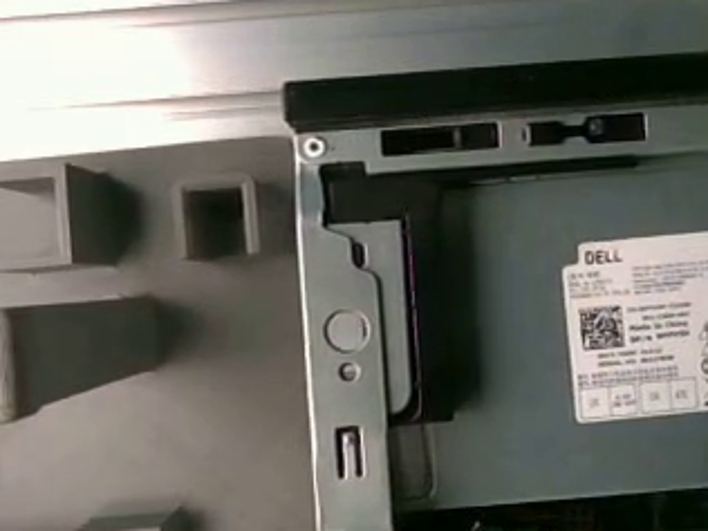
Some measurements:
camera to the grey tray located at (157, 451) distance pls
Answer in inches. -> 14.7 inches
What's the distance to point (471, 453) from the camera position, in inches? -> 8.3 inches
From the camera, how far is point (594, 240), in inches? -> 8.1 inches
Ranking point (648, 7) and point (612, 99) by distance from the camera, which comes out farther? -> Point (648, 7)
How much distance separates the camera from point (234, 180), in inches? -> 13.1 inches
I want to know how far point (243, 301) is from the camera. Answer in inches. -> 14.6 inches
